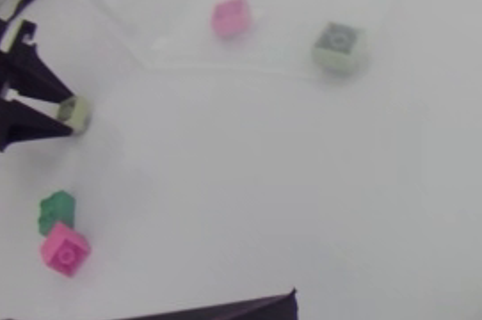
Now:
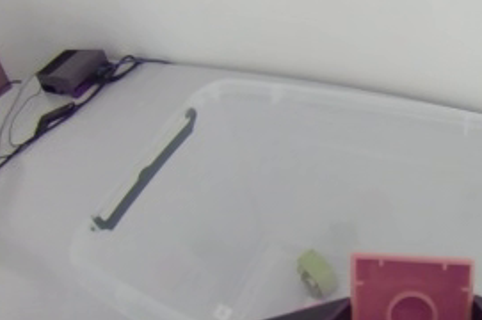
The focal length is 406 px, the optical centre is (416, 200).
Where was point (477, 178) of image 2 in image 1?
out of view
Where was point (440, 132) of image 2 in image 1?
out of view
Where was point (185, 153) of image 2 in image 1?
out of view
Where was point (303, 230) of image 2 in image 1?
out of view
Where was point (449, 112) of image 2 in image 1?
out of view
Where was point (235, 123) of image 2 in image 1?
out of view
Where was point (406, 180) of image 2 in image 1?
out of view
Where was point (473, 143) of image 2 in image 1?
out of view
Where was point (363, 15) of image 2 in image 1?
out of view
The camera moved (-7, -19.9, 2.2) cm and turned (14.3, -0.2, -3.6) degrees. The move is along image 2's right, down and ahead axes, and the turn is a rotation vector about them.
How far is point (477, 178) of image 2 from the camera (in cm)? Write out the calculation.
Match in image 1: out of view, so can't triangulate
Depth by eye ≈ 28.1 cm
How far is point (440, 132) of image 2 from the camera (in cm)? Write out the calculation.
Match in image 1: out of view, so can't triangulate
Depth by eye ≈ 26.4 cm
